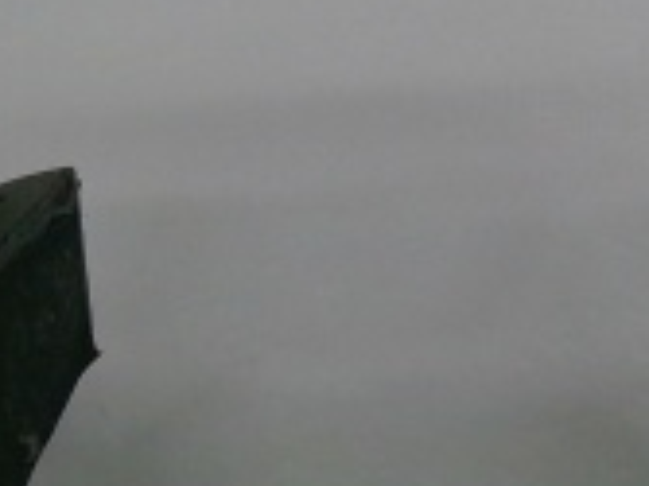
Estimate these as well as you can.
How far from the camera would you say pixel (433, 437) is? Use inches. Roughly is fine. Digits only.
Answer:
5
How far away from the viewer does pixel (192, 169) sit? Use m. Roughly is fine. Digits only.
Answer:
0.16
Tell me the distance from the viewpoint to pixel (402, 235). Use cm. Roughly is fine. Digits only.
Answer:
15
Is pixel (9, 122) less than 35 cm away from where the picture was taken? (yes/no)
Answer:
Yes
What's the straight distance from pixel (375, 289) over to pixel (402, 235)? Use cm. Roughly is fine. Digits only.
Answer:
1
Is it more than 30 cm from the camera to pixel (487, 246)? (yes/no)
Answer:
No
